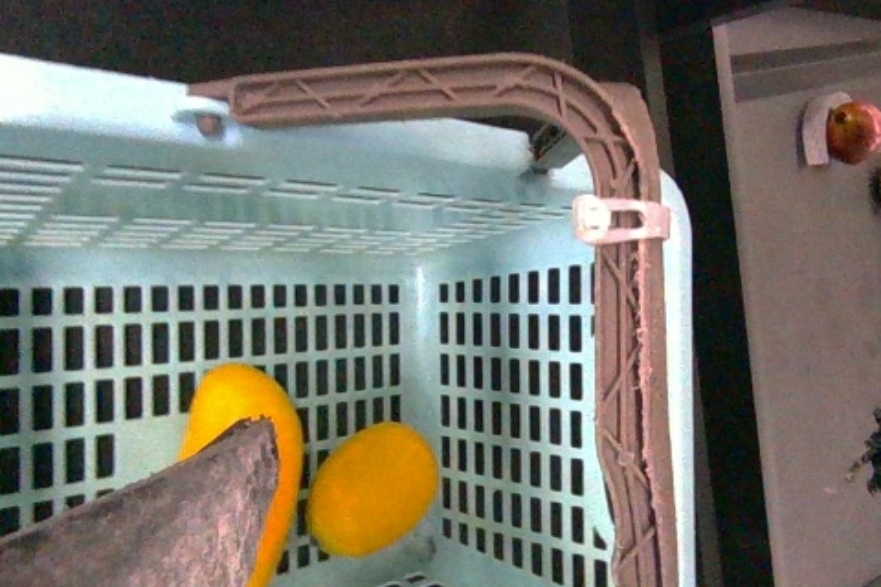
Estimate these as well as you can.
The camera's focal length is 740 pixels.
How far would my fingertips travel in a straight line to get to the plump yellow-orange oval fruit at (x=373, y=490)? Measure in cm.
The fingertips are 37.8 cm from the plump yellow-orange oval fruit at (x=373, y=490).
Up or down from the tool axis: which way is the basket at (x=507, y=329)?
In the end effector's frame, pointing straight at the basket at (x=507, y=329) requires the gripper to move down.
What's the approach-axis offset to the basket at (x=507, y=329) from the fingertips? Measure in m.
Still 0.292 m.
